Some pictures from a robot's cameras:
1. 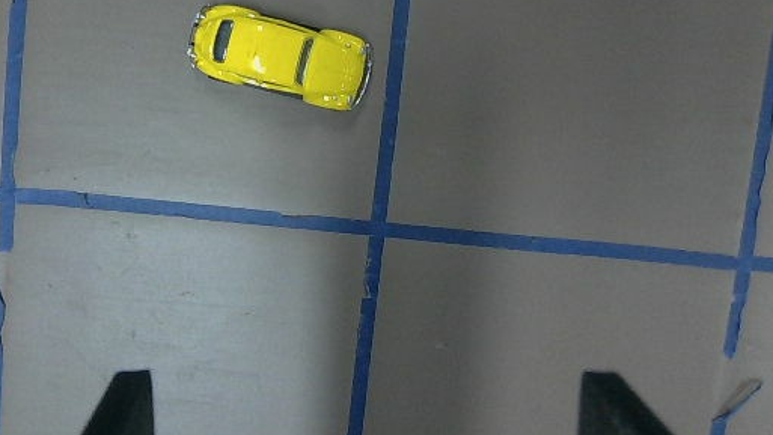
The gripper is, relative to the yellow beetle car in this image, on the right.
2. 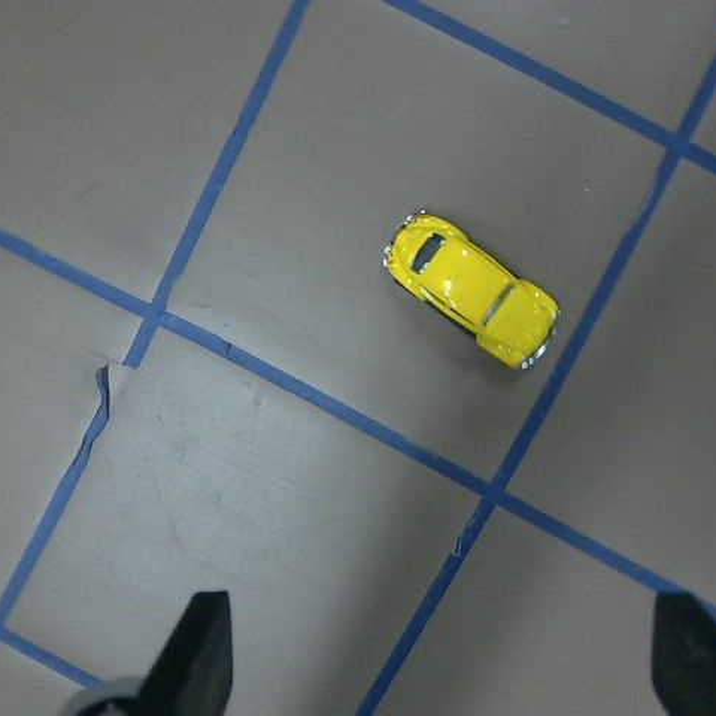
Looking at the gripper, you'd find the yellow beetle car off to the right in this shot.
